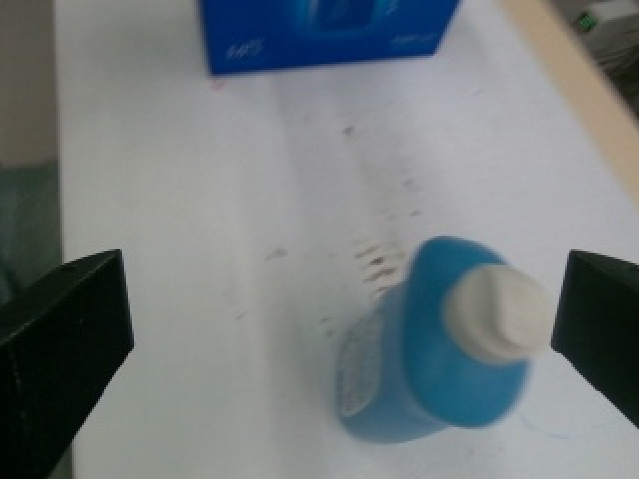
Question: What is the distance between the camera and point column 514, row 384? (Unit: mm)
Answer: Approx. 163 millimetres.

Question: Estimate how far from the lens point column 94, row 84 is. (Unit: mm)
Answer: Approx. 400 millimetres.

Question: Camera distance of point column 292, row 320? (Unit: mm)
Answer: Approx. 326 millimetres.

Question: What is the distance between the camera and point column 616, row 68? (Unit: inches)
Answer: Approx. 58.0 inches.

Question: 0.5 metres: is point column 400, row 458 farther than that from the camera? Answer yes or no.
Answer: No.

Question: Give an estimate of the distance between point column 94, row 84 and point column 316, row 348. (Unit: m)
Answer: Approx. 0.320 metres.

